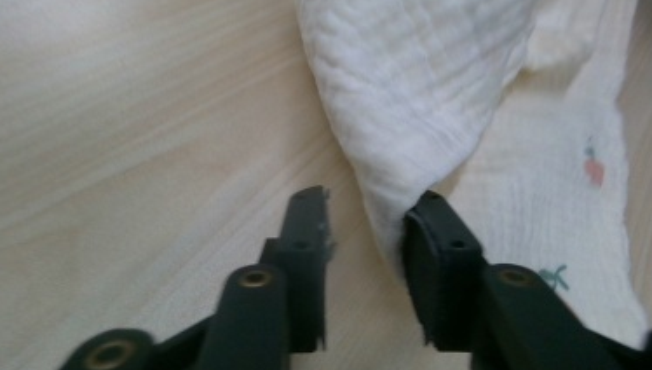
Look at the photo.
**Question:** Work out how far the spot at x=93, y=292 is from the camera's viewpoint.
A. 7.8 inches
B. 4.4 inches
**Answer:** B

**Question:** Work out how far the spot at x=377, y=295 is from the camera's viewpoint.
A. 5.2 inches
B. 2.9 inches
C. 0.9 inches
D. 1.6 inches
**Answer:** A

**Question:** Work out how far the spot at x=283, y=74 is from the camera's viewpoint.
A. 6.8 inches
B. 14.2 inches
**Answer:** A

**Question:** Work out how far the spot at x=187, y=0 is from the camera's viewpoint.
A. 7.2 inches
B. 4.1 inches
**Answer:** A

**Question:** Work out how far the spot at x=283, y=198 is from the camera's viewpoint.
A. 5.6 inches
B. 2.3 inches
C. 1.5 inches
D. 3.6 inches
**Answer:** A

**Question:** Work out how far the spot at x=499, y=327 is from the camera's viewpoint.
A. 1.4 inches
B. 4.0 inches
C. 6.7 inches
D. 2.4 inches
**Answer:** D

